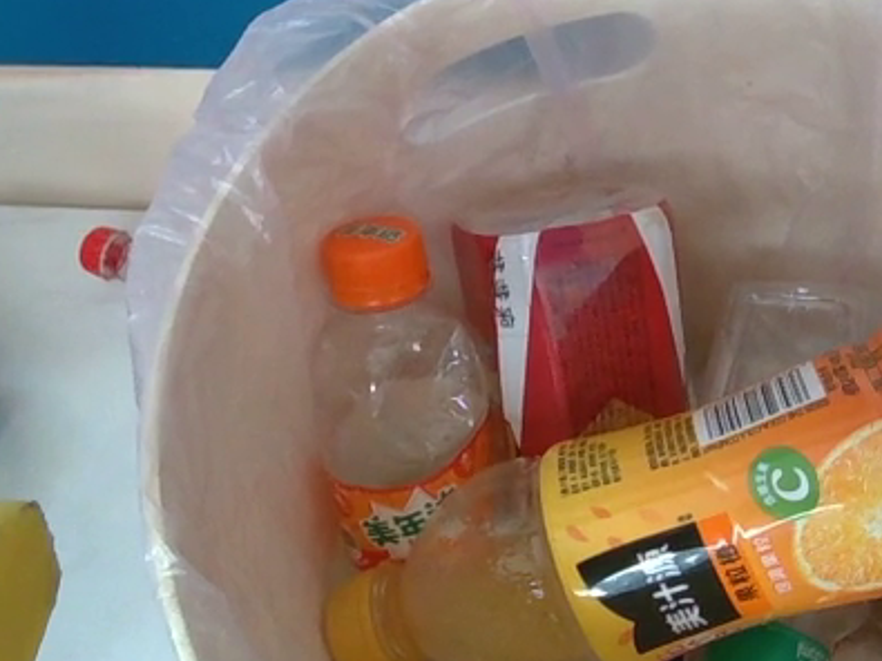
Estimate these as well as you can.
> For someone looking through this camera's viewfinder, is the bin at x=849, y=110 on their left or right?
right
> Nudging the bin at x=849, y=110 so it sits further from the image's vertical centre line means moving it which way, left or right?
right
